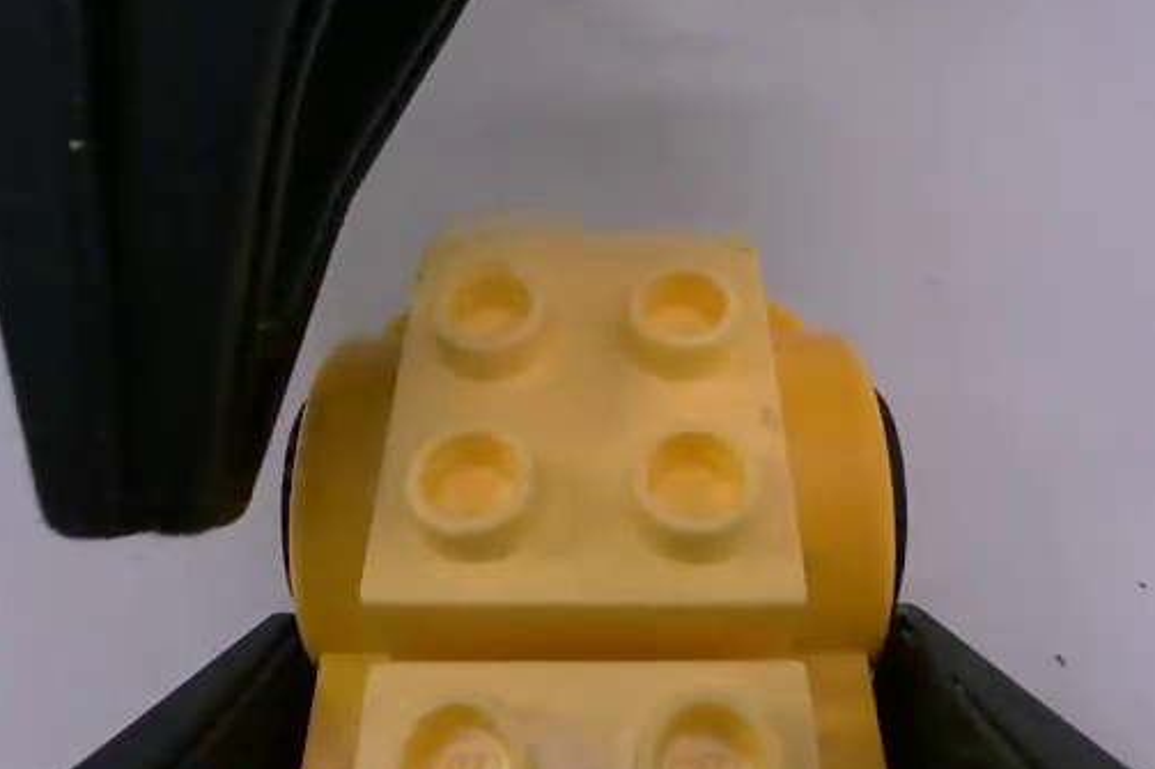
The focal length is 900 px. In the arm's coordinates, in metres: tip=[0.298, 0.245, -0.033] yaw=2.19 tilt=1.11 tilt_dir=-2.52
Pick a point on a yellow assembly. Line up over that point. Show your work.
Yellow assembly: at (579, 552)
Going straight down, the gripper lands at: (592, 662)
Error right in the image ≈ -0.001 m
Error up in the image ≈ -0.002 m
Image right, in the arm's axes = (cos(yaw), sin(yaw)) = (cos(2.19), sin(2.19)) = (-0.580, 0.814)
Image up, in the arm's axes = (-sin(yaw), cos(yaw)) = (-0.814, -0.580)
Move = error right × image right + error up × image up = -0.001 × (-0.580, 0.814) + (-0.002) × (-0.814, -0.580) = (0.002, 0.000) m
New position = tip + move = (0.298, 0.245) + (0.002, 0.000) = (0.300, 0.245) m
Distance to move = √(0.002² + 0.000²) = 0.002 m
Lined up to begin with (within 0.02 m)? 0.002 < 0.02, so yes
